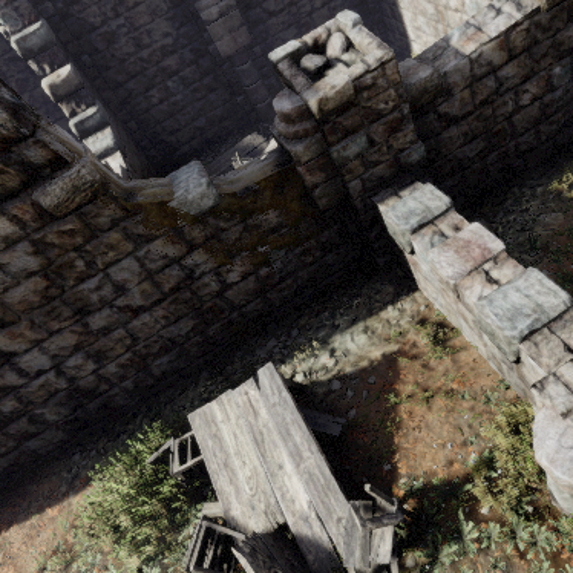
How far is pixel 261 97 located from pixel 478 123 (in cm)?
915

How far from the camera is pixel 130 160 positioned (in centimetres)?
1306

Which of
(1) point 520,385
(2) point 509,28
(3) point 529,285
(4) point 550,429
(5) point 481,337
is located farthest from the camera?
(2) point 509,28

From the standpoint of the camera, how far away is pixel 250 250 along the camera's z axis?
25.7 feet

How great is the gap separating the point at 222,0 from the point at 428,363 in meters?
11.5

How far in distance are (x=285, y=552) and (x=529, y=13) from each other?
8109 millimetres

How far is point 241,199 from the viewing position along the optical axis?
728 centimetres

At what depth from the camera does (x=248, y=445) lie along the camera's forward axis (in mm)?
6482

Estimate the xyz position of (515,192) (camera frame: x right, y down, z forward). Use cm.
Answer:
(427, -175, 850)

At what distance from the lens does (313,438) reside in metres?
6.12

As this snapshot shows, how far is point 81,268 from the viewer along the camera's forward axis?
284 inches

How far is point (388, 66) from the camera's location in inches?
250

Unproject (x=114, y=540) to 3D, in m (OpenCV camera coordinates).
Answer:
(-2.27, 3.46, 7.24)

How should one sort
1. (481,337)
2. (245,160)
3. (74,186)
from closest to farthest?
(481,337) < (74,186) < (245,160)

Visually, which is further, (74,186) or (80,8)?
(80,8)

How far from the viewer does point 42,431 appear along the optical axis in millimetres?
8688

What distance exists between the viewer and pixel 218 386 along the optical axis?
28.0 ft

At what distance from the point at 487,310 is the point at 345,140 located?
319cm

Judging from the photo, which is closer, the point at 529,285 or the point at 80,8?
the point at 529,285

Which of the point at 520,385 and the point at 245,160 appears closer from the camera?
the point at 520,385

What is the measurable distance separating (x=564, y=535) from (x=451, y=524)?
1159 mm

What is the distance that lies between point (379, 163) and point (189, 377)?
4944 mm

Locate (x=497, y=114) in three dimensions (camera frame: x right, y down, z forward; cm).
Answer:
(355, -289, 772)
